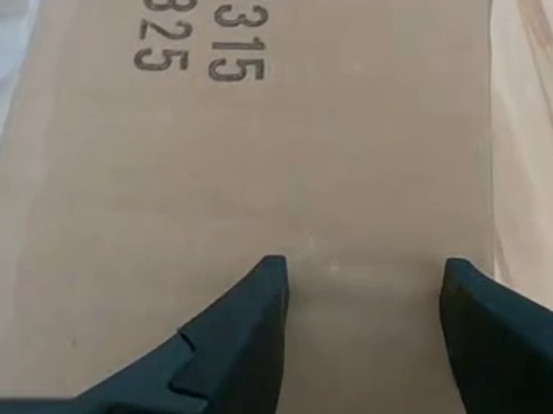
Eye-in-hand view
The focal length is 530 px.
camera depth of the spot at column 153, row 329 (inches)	4.5
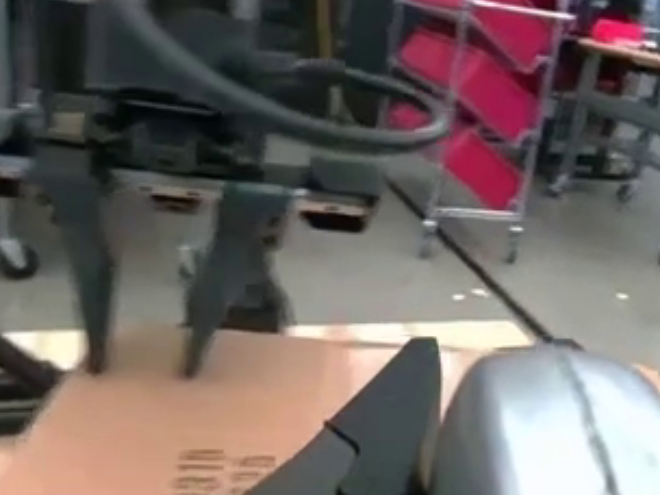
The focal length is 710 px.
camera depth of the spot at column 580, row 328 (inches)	104.7
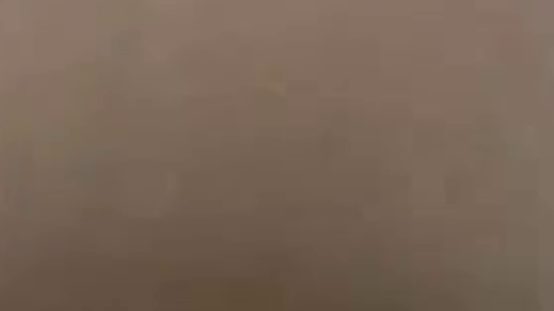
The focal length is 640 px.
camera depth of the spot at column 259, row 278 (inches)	2.8
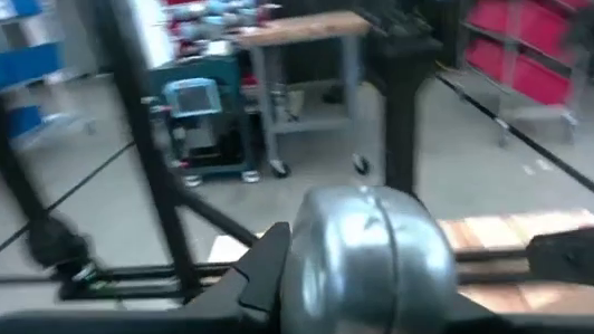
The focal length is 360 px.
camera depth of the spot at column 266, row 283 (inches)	2.6
